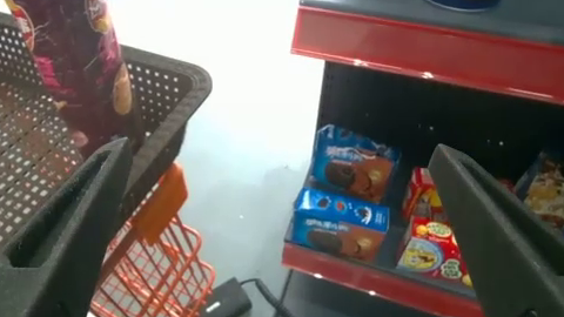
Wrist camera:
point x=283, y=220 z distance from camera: 51.4 in
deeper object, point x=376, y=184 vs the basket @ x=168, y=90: Point x=376, y=184
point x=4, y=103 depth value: 16.5 in
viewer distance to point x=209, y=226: 50.4 in
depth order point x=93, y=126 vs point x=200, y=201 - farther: Point x=200, y=201
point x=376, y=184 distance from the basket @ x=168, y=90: 15.6 in
